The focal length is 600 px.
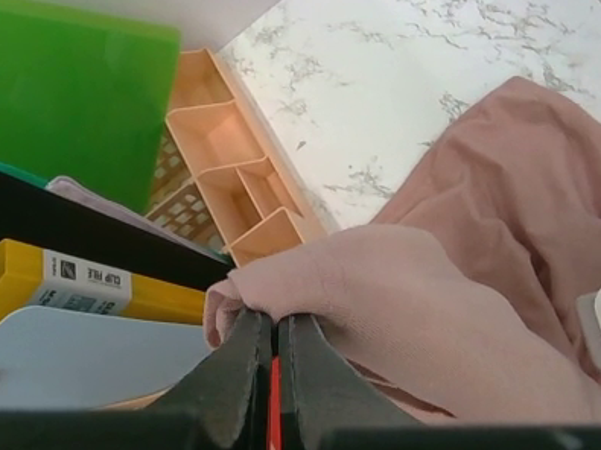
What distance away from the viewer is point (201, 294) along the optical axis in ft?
1.458

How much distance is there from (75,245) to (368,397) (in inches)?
12.60

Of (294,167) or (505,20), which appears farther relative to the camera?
(294,167)

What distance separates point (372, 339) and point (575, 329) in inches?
14.24

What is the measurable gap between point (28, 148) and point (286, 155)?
0.249 meters

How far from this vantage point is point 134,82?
0.548m

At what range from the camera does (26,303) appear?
1.020 feet

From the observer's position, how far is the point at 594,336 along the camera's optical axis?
317 mm

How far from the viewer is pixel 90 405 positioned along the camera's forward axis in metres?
0.449

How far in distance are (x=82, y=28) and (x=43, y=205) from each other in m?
0.212

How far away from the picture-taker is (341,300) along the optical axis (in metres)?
0.136

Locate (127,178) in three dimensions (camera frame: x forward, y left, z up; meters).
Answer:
(0.592, 0.173, 0.046)

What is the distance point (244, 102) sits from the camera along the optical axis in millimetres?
622

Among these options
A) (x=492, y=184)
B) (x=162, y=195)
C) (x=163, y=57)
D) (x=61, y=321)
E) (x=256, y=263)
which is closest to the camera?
(x=256, y=263)

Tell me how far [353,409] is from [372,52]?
572mm

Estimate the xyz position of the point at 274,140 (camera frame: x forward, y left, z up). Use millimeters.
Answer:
(634, 28, 90)

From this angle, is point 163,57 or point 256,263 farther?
point 163,57

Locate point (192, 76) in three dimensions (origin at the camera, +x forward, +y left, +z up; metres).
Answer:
(0.639, 0.116, 0.160)

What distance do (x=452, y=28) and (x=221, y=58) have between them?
10.37 inches

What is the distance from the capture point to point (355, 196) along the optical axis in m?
0.580

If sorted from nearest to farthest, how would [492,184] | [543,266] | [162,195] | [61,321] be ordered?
[61,321], [543,266], [492,184], [162,195]

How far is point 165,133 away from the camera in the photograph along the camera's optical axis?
59.6 cm

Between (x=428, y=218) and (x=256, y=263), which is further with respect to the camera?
(x=428, y=218)
